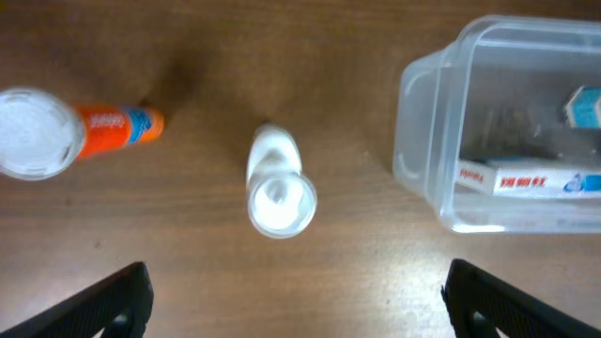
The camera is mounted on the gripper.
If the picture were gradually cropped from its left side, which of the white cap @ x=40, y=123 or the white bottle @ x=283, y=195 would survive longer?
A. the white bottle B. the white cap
A
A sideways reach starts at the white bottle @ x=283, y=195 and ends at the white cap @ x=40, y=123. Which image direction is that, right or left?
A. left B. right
A
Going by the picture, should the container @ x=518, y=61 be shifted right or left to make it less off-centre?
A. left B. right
A
